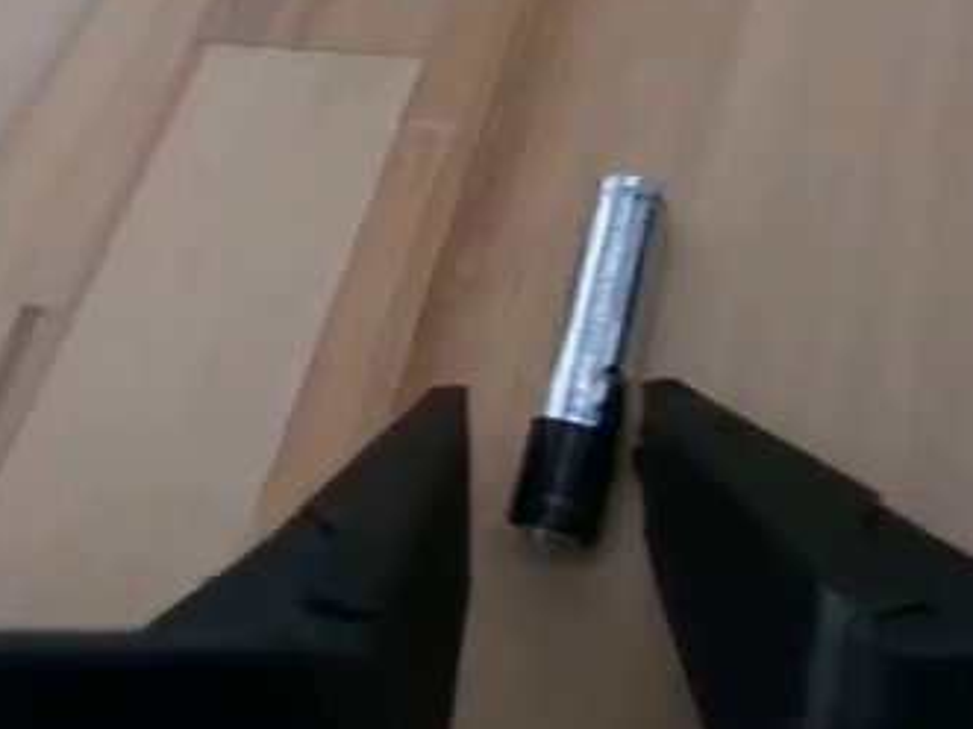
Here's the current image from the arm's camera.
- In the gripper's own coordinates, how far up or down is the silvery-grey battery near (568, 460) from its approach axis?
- 0.2 cm down.
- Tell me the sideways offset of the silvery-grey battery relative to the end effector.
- 0.2 cm to the right.
